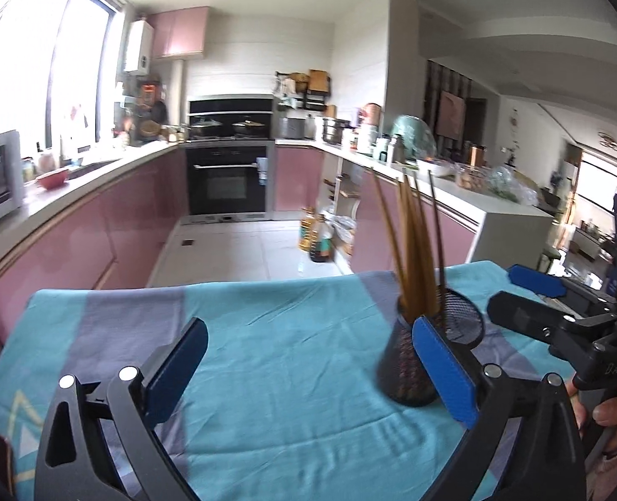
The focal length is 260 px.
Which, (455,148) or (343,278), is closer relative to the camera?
(343,278)

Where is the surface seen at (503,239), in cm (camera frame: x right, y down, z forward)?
(63.7, -3.4, 66.0)

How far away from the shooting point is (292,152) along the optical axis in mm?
2200

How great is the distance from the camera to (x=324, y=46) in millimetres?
2214

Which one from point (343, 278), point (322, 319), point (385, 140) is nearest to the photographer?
point (322, 319)

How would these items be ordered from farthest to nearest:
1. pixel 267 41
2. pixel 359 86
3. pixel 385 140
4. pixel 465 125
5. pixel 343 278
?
pixel 465 125 > pixel 267 41 > pixel 359 86 > pixel 385 140 > pixel 343 278

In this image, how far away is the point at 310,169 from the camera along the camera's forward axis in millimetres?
2321

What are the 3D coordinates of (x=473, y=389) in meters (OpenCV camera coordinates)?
(0.051, 0.044, 0.059)

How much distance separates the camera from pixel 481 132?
3.10m

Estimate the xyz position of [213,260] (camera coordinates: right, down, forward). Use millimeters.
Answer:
(-691, 73, 1785)

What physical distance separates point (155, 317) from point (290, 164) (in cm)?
216.0

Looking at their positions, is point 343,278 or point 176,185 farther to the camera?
point 176,185

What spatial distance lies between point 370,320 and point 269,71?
2.81 metres

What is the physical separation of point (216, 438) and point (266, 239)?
79.25 inches

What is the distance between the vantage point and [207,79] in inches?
82.76

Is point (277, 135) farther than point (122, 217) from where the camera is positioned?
Yes

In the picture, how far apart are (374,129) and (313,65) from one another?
56.56 inches

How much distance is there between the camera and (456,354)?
75 mm

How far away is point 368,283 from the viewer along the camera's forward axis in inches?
15.11

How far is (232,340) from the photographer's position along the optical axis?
27.5 cm

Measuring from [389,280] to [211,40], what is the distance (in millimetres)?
2955

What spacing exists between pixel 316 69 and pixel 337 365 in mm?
2974

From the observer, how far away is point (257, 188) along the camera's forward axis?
2292mm
